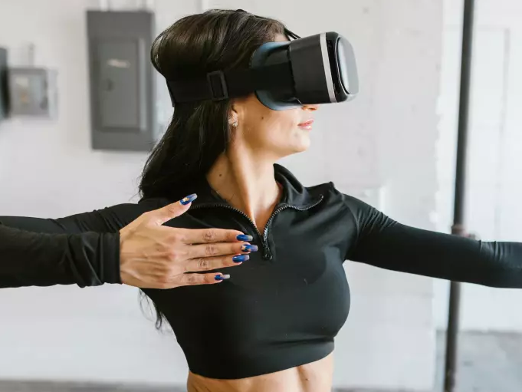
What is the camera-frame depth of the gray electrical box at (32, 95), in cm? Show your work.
Edges: (32, 66), (32, 117)
Actual size across the view ≈ 21.4 cm
Size in pixels = 117 − 66 = 51 px
Focal length ≈ 580 px
Distance from the camera = focal length × actual size ÷ size in pixels = 580 × 21.4 ÷ 51 = 243.4 cm
